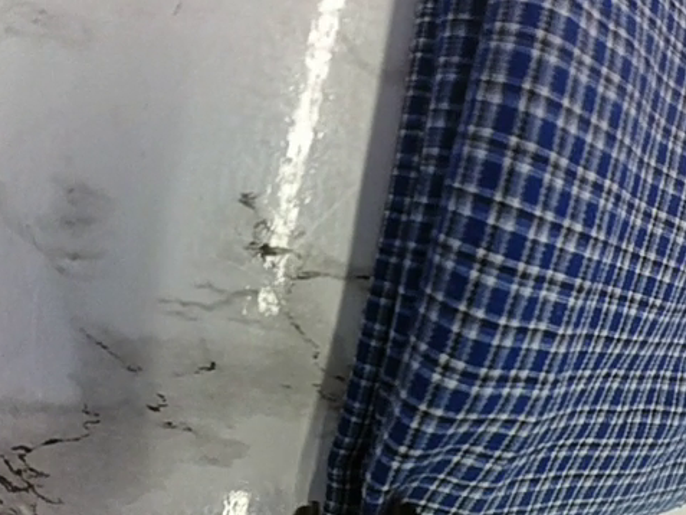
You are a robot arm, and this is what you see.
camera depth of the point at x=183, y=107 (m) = 0.088
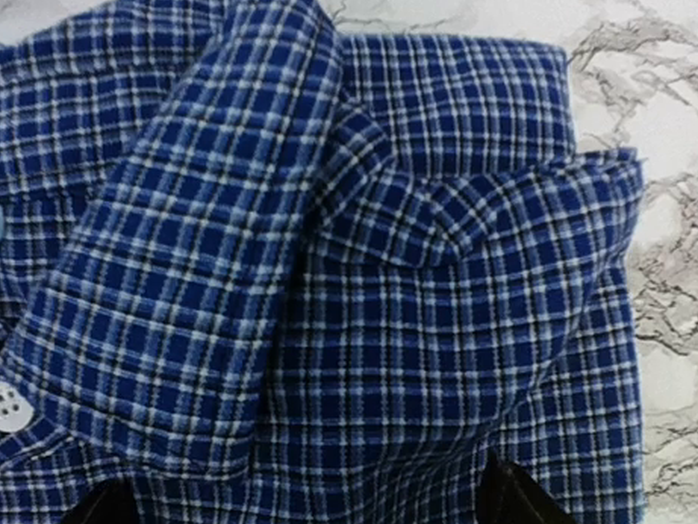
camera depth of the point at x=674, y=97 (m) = 0.203
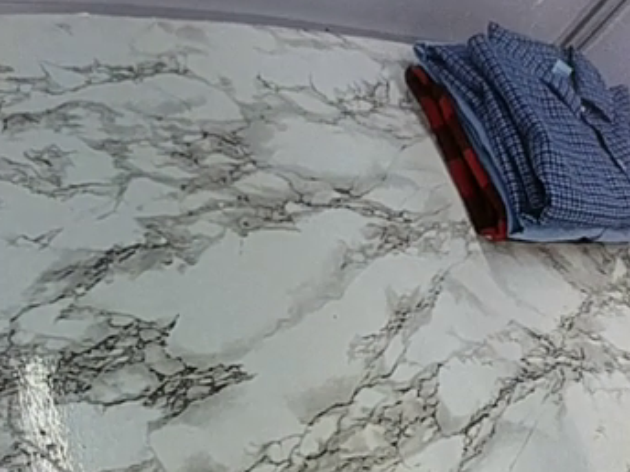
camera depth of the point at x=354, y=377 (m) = 0.400
